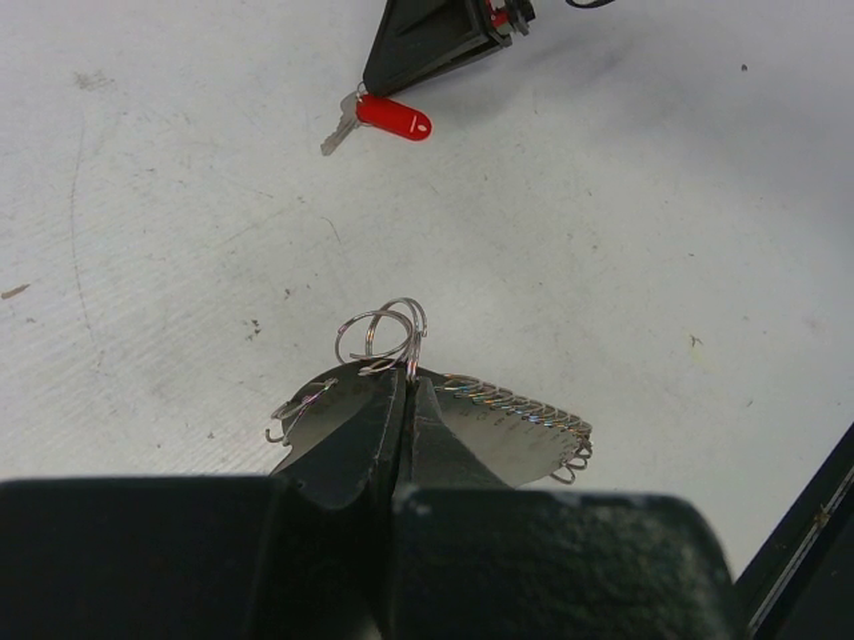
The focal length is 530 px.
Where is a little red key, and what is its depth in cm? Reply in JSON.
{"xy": [387, 114], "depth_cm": 32.4}
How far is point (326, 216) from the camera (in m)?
0.30
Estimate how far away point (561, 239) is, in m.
0.33
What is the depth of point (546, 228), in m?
0.33
